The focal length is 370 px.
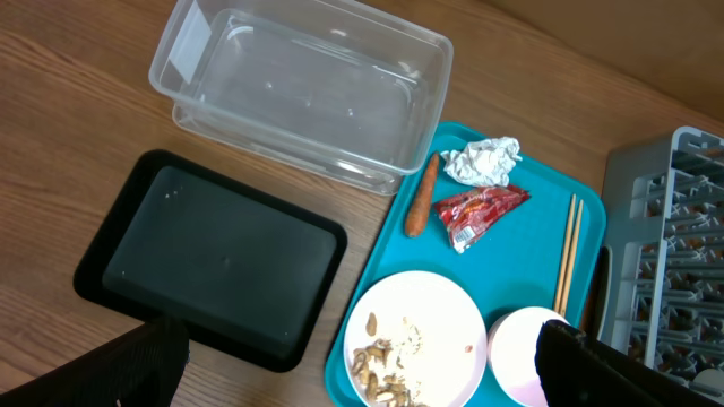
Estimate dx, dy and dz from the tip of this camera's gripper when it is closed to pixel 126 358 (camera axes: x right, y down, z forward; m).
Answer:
(-0.046, -0.003, -0.024)

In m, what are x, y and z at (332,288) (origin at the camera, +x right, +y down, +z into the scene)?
(-0.041, 0.109, 0.476)

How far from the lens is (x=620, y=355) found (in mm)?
72

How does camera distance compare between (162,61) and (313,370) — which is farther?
(313,370)

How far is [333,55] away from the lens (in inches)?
20.87

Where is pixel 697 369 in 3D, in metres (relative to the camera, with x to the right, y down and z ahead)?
(0.456, 0.224, 0.498)

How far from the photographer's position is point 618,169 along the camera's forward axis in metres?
0.55

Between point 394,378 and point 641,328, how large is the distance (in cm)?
30.5

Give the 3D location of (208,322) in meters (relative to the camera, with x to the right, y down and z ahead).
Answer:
(-0.189, 0.144, 0.446)

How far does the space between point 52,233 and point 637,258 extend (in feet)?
2.41

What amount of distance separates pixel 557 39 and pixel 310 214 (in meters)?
0.50

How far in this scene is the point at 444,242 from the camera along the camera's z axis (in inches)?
20.04

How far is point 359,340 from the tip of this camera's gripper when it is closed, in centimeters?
39.0

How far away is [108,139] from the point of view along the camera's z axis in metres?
0.47

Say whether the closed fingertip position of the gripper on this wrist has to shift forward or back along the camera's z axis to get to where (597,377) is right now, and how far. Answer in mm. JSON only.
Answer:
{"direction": "back", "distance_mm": 23}

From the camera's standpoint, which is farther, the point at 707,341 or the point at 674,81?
the point at 674,81

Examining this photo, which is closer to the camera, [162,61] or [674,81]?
[162,61]

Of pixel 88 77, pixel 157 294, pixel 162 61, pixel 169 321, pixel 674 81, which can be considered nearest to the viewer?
pixel 169 321

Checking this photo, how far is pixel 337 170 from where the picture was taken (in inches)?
19.69

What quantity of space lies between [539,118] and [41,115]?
0.69 meters

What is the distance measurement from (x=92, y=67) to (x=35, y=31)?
86 mm

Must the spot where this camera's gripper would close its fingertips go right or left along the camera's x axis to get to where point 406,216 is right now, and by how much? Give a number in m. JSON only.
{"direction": "right", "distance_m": 0.060}

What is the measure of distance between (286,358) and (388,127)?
336mm

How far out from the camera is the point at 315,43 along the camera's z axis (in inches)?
20.64

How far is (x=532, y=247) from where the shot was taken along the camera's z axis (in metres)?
0.53

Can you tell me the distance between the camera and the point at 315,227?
0.48m

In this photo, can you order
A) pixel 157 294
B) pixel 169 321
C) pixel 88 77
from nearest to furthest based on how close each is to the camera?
pixel 169 321, pixel 157 294, pixel 88 77
